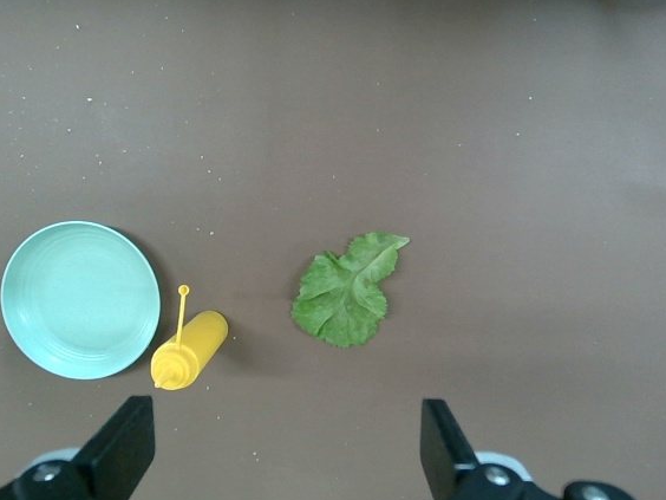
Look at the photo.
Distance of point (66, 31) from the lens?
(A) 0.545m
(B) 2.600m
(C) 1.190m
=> (A)
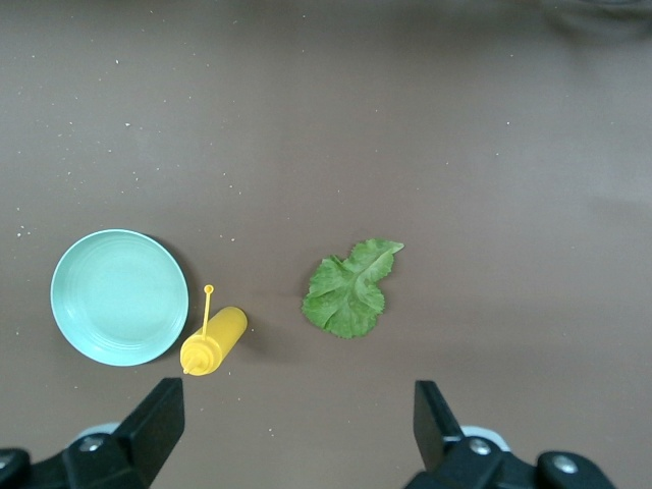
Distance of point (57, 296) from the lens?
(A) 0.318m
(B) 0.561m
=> (B)
